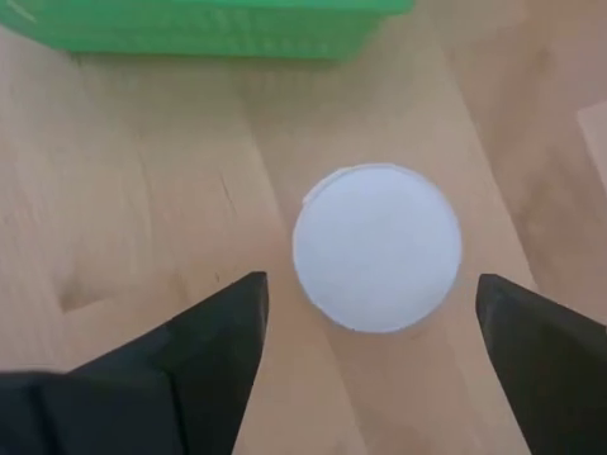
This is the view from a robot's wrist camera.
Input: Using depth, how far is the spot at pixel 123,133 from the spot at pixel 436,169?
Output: 131 millimetres
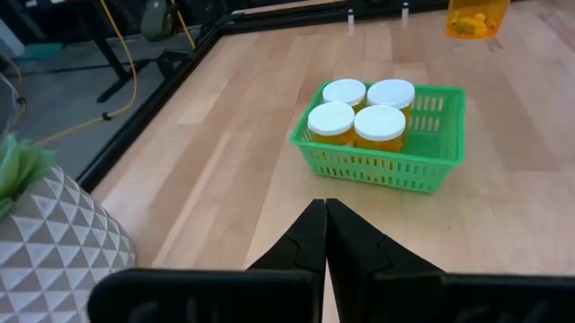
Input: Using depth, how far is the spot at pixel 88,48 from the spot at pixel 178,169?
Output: 4350 millimetres
